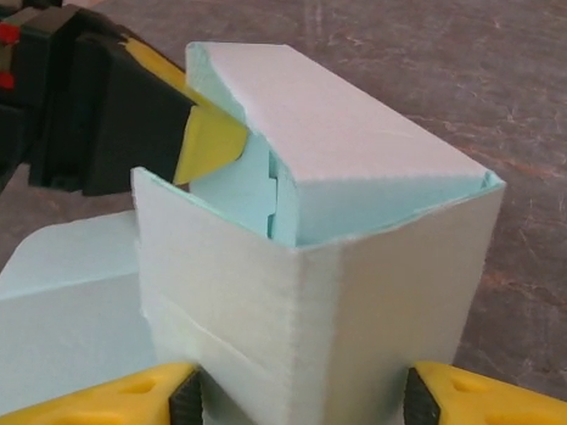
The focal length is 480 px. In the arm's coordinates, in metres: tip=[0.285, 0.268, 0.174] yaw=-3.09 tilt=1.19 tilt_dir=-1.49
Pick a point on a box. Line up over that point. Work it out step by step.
Box: pixel (309, 281)
Spot straight below the gripper: (303, 383)
Gap right in the picture ≈ 0.004 m
Gap up in the picture ≈ 0.001 m
Picture right, in the arm's axes = (cos(yaw), sin(yaw)) = (cos(-3.09), sin(-3.09)) = (-0.999, -0.052)
Picture up, in the arm's axes = (-sin(yaw), cos(yaw)) = (0.052, -0.999)
Move = gap right * picture right + gap up * picture up = 0.004 * (-0.999, -0.052) + 0.001 * (0.052, -0.999) = (-0.004, -0.001) m
Goal = tip + move = (0.285, 0.268) + (-0.004, -0.001) = (0.281, 0.267) m
Distance to move = sqrt((-0.004)^2 + (-0.001)^2) = 0.004 m
Lined up to begin with (within 0.02 m)? 0.004 < 0.02, so yes
